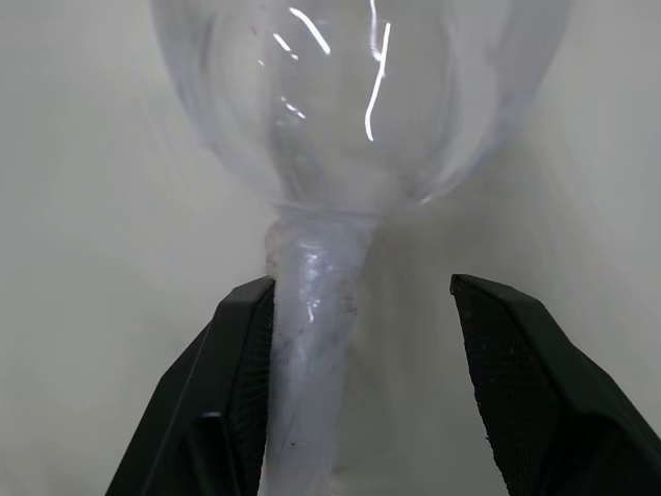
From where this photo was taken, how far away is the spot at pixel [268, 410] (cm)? 7.4 cm
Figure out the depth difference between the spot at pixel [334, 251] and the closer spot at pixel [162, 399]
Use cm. 2.8 cm
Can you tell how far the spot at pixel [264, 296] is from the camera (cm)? 7.5 cm
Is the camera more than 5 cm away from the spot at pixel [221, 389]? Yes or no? Yes
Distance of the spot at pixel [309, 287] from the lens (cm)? 8.6 cm
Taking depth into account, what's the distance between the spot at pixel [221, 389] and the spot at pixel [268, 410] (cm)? 1.5 cm
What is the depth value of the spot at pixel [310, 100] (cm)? 10.8 cm
